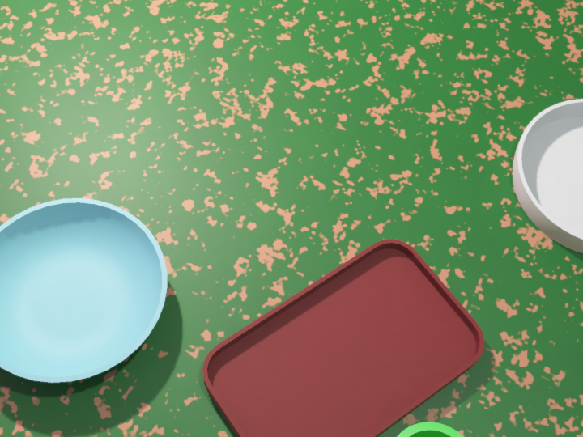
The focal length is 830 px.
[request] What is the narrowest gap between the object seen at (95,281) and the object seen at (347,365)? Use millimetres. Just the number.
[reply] 35
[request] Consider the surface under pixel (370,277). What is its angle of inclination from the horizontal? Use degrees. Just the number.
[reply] 0
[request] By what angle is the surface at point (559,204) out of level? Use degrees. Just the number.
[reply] 0
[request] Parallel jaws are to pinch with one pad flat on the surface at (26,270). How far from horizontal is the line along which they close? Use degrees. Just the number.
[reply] 71
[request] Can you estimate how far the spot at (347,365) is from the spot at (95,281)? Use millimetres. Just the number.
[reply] 161
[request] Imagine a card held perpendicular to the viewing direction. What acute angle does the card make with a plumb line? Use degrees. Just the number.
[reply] 62
